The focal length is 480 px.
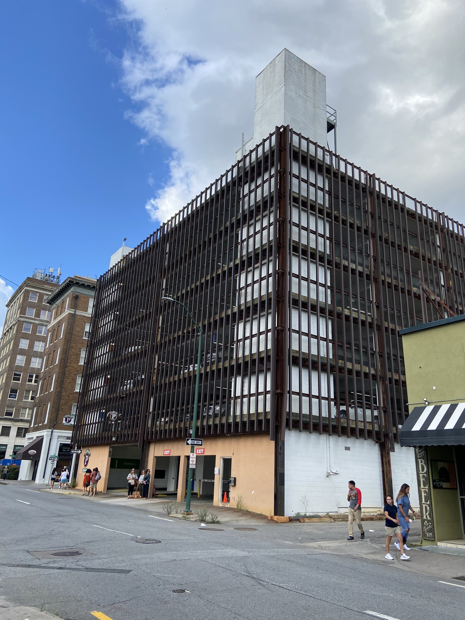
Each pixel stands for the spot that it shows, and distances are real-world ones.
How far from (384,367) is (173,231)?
21.5 m

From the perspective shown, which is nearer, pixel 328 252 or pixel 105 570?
pixel 105 570

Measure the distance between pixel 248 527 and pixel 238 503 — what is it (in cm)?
656

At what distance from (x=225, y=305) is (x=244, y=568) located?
22454mm

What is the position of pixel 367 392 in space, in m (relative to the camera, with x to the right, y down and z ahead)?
(8.39, 5.11, 29.53)

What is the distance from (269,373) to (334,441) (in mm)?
5520

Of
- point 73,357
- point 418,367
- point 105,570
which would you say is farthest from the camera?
point 73,357

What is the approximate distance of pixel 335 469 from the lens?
86.9 ft

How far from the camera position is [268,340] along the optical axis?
26.8 metres

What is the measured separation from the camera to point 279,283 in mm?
27375

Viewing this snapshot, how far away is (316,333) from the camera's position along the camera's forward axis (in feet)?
91.0

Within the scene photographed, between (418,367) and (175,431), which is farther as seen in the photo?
(175,431)

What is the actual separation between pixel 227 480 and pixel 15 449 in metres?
63.5

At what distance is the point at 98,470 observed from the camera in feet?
139

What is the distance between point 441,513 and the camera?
47.3ft

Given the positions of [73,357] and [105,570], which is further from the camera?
[73,357]

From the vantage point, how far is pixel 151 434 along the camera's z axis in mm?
36750

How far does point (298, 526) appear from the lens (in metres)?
21.1

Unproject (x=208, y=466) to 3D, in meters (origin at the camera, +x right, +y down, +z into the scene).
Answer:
(-2.03, 13.28, 40.38)

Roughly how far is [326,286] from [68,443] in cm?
4268

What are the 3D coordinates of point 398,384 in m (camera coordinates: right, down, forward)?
(10.97, 4.89, 31.36)

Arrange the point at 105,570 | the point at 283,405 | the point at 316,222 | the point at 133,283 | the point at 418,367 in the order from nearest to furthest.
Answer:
the point at 105,570, the point at 418,367, the point at 283,405, the point at 316,222, the point at 133,283

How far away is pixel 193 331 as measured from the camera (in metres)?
34.5
